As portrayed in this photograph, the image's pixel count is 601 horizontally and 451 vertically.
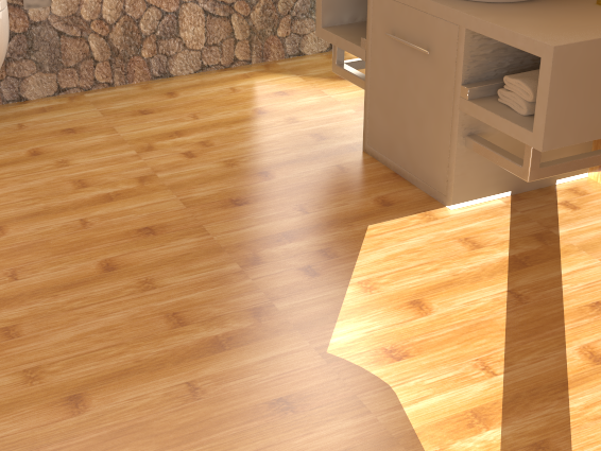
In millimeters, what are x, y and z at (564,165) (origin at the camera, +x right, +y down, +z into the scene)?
(673, -157, 2473)

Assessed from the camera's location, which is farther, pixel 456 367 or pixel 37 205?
pixel 37 205

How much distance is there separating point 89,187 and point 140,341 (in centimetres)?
85

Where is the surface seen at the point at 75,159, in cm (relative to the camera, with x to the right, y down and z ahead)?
(-73, -21, 302)

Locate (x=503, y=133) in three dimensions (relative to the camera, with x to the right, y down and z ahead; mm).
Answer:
(569, -261, 2692)

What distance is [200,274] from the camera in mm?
2387

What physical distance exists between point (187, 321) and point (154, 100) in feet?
4.99

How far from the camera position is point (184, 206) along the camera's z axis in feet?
8.95

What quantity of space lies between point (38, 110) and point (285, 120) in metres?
0.92

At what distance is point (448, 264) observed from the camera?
96.4 inches

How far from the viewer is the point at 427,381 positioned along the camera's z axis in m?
2.02

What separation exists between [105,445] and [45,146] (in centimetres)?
154

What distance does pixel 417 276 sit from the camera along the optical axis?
2.40 meters

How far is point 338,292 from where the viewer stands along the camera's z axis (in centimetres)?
232

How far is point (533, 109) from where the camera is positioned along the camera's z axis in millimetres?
2423

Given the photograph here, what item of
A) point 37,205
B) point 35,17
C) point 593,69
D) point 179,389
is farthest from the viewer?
point 35,17

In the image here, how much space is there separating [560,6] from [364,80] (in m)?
0.72

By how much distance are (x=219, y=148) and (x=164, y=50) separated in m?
0.75

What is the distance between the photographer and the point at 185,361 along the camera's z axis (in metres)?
2.06

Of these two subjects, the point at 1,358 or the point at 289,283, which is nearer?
the point at 1,358

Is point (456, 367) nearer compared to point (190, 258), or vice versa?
point (456, 367)

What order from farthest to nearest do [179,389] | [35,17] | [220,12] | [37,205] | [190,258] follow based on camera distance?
[220,12]
[35,17]
[37,205]
[190,258]
[179,389]

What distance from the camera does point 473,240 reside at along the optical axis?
256cm
